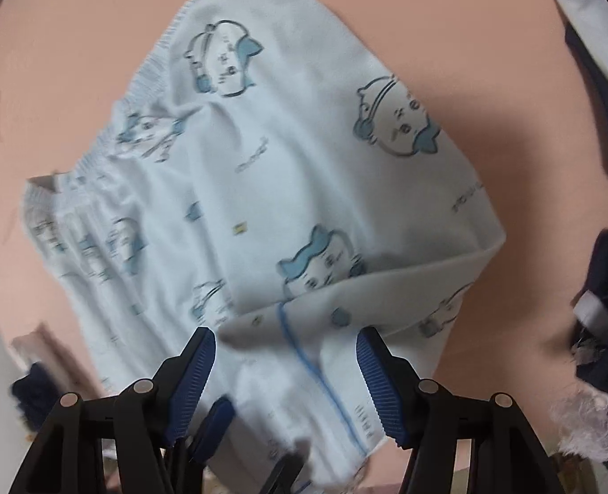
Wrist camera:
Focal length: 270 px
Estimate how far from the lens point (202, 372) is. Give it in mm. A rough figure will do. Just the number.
92
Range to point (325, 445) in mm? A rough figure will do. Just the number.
133
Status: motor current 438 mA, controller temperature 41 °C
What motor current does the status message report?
The motor current is reported as 438 mA.
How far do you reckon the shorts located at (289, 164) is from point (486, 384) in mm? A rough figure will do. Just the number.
162
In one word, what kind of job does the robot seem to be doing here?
Folding
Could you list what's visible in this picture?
Printed pale garment, black gripper, pinkish-tan surface, dark items at the edges
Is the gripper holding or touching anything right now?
Its open fingers are over the pale fabric, but it's not clear whether they are touching it.
